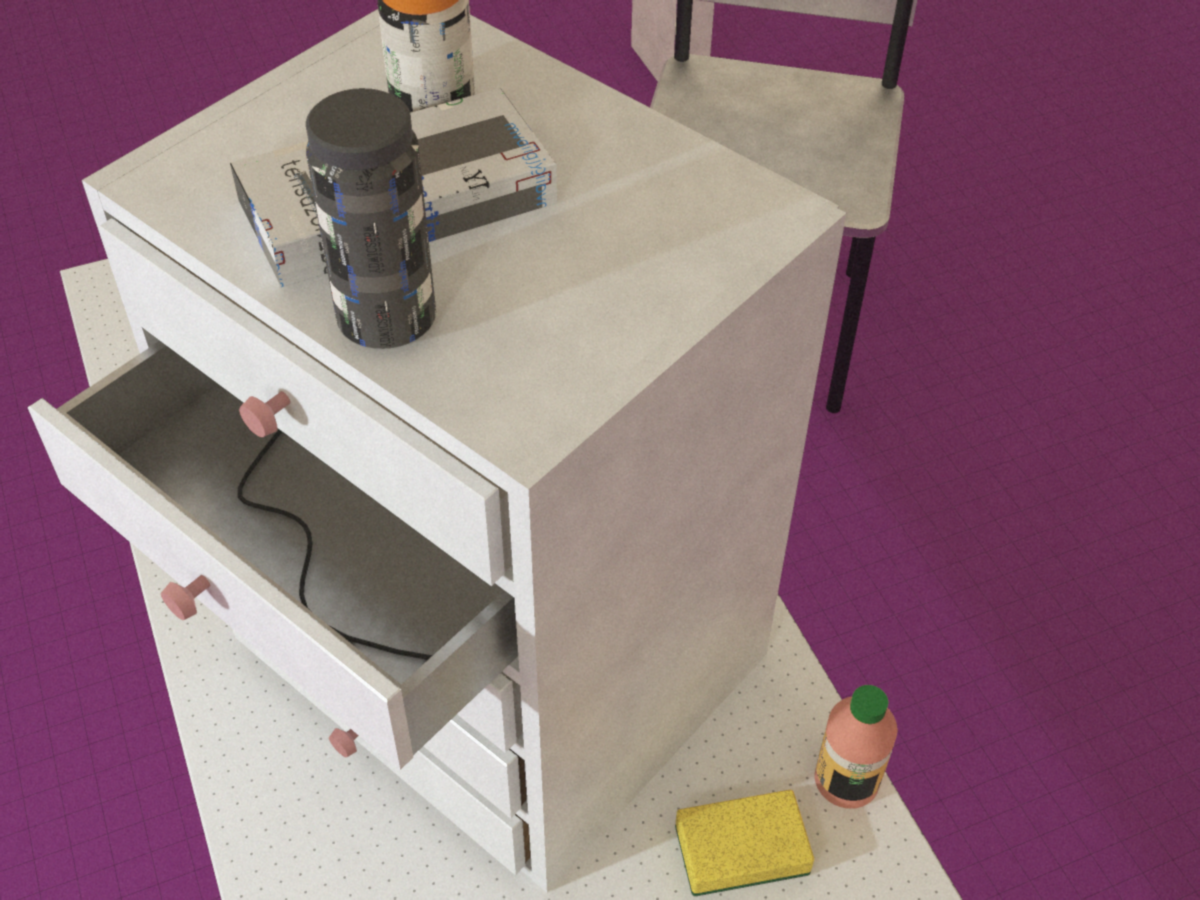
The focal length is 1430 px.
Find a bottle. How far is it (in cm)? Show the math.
Pixel: (856, 748)
Edge pixels: (823, 737), (889, 755)
Apparent span = sqrt((889 - 823)**2 + (755 - 737)**2) = 68 px
Real span ~ 5.7 cm
Depth = focal length * real span / apparent span = 1430 * 5.7 / 68 = 119.9 cm
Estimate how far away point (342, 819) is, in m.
1.265
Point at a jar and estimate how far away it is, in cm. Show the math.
Pixel: (371, 216)
Edge pixels: (352, 89), (395, 346)
Apparent span = sqrt((395 - 352)**2 + (346 - 89)**2) = 261 px
Real span ~ 15.6 cm
Depth = focal length * real span / apparent span = 1430 * 15.6 / 261 = 85.5 cm
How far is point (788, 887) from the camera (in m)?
1.228
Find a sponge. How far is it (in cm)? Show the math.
Pixel: (743, 842)
Edge pixels: (682, 853), (805, 831)
Apparent span = sqrt((805 - 682)**2 + (853 - 831)**2) = 125 px
Real span ~ 10.8 cm
Depth = focal length * real span / apparent span = 1430 * 10.8 / 125 = 123.6 cm
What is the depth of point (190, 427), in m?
1.112
